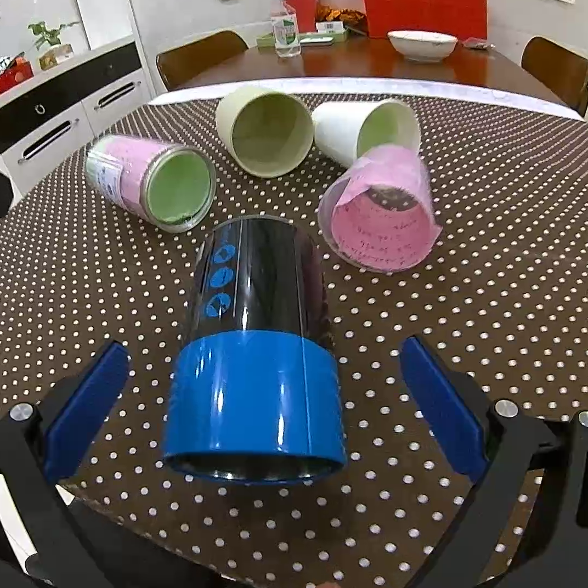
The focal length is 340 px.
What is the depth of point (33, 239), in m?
0.318
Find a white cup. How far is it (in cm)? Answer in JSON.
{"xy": [349, 129], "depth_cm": 24.7}
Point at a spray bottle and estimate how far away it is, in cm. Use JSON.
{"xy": [284, 20], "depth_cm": 73.1}
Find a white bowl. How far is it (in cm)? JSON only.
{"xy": [416, 45], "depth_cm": 59.6}
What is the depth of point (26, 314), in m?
0.229
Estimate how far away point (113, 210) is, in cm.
32.6
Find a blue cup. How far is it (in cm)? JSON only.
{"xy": [254, 409], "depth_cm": 9.2}
